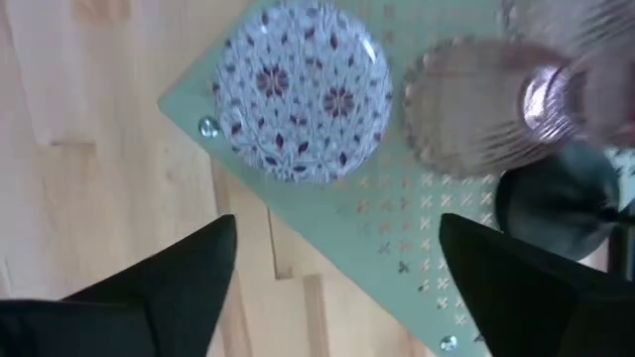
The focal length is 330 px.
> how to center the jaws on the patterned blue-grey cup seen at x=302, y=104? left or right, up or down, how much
left by 1.7 cm, up by 3.5 cm
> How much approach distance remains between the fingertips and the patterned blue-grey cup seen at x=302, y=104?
5.5 cm
